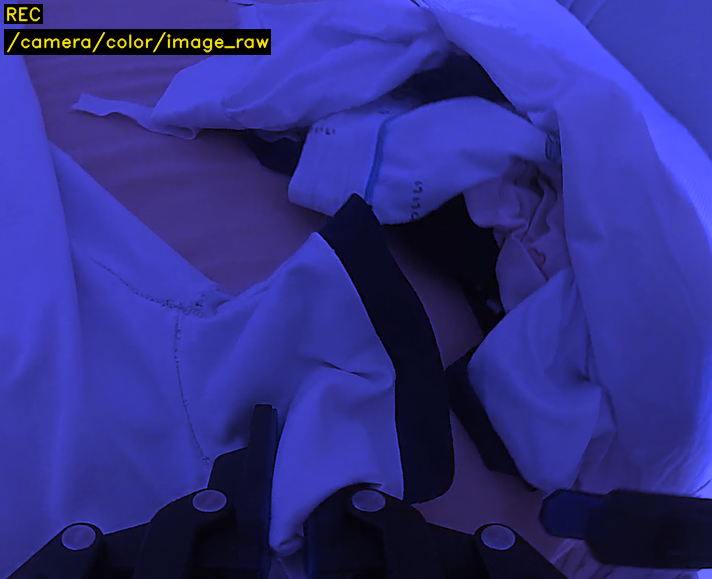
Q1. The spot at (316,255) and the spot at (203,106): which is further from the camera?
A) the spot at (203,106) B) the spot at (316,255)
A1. A

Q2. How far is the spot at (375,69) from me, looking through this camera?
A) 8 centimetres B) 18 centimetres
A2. B

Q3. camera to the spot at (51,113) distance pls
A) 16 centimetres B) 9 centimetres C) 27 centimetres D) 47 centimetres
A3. A

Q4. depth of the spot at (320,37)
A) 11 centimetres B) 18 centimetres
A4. B

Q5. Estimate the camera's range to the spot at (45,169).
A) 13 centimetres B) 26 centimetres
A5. A

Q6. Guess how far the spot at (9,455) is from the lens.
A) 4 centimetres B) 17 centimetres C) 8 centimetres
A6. C

